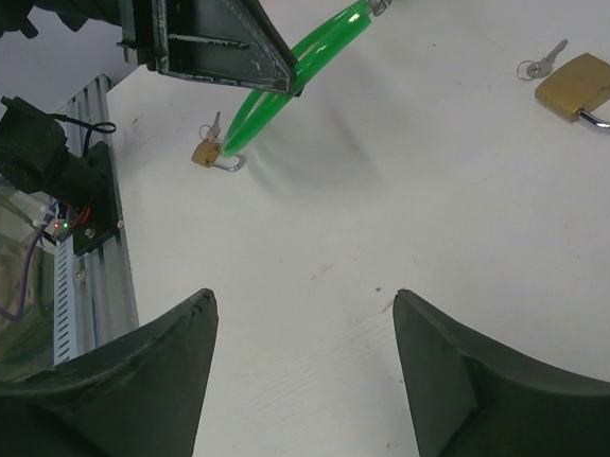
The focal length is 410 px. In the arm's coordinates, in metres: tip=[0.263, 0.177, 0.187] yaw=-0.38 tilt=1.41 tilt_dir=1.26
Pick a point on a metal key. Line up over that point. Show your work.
Metal key: pixel (538, 70)
Spot straight below the gripper: (415, 383)
Gap right in the picture ≈ 0.138 m
Gap up in the picture ≈ 0.245 m
Picture right, in the arm's axes = (cos(yaw), sin(yaw)) = (cos(-0.38), sin(-0.38)) = (0.929, -0.371)
Picture up, in the arm's axes = (-sin(yaw), cos(yaw)) = (0.371, 0.929)
Move = gap right × picture right + gap up × picture up = 0.138 × (0.929, -0.371) + 0.245 × (0.371, 0.929) = (0.219, 0.176) m
Goal = tip + move = (0.263, 0.177) + (0.219, 0.176) = (0.482, 0.353) m
Distance to move = √(0.219² + 0.176²) = 0.281 m
Already lined up (within 0.02 m)? 0.281 ≥ 0.02, so no
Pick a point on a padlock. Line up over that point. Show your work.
Padlock: pixel (586, 82)
Spot straight below the gripper: (415, 383)
Gap right in the picture ≈ 0.160 m
Gap up in the picture ≈ 0.202 m
Picture right, in the arm's axes = (cos(yaw), sin(yaw)) = (cos(-0.38), sin(-0.38)) = (0.929, -0.371)
Picture up, in the arm's axes = (-sin(yaw), cos(yaw)) = (0.371, 0.929)
Move = gap right × picture right + gap up × picture up = 0.160 × (0.929, -0.371) + 0.202 × (0.371, 0.929) = (0.224, 0.128) m
Goal = tip + move = (0.263, 0.177) + (0.224, 0.128) = (0.487, 0.305) m
Distance to move = √(0.224² + 0.128²) = 0.258 m
Already lined up (within 0.02 m)? 0.258 ≥ 0.02, so no
